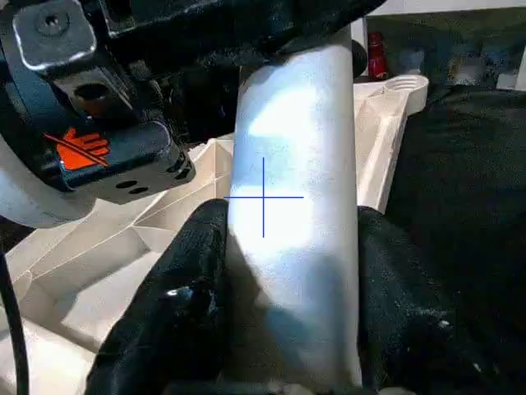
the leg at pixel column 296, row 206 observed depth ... 3 in
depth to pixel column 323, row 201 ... 3 in
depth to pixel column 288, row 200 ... 3 in
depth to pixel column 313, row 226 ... 3 in
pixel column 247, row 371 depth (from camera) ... 3 in
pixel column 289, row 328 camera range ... 3 in
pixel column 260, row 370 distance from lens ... 3 in
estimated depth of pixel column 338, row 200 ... 3 in
